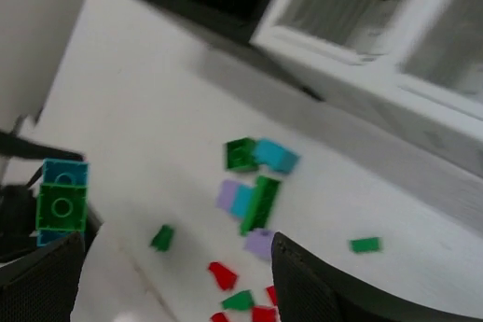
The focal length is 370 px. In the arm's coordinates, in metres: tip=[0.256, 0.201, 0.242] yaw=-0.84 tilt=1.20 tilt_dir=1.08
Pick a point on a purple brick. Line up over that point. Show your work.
Purple brick: pixel (259, 241)
Where the gripper would land: (356, 253)
Error right in the picture: about -0.081 m
Error up in the picture: about 0.013 m
Picture right, in the arm's axes = (cos(yaw), sin(yaw)) = (cos(-0.84), sin(-0.84)) = (0.667, -0.745)
Picture up, in the arm's axes = (-sin(yaw), cos(yaw)) = (0.745, 0.667)
Move = error right * picture right + error up * picture up = -0.081 * (0.667, -0.745) + 0.013 * (0.745, 0.667) = (-0.044, 0.069) m
Goal = tip + move = (0.256, 0.201) + (-0.044, 0.069) = (0.212, 0.270) m
Distance to move = sqrt((-0.044)^2 + 0.069^2) = 0.082 m
Lined up already (within 0.02 m)? 0.082 >= 0.02, so no
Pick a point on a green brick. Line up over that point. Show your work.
Green brick: pixel (60, 202)
Where the gripper would land: (356, 253)
Error right in the picture: about -0.130 m
Error up in the picture: about 0.032 m
Picture right, in the arm's axes = (cos(yaw), sin(yaw)) = (cos(-0.84), sin(-0.84)) = (0.667, -0.745)
Picture up, in the arm's axes = (-sin(yaw), cos(yaw)) = (0.745, 0.667)
Move = error right * picture right + error up * picture up = -0.130 * (0.667, -0.745) + 0.032 * (0.745, 0.667) = (-0.063, 0.118) m
Goal = tip + move = (0.256, 0.201) + (-0.063, 0.118) = (0.193, 0.319) m
Distance to move = sqrt((-0.063)^2 + 0.118^2) = 0.134 m
Lined up already (within 0.02 m)? 0.134 >= 0.02, so no
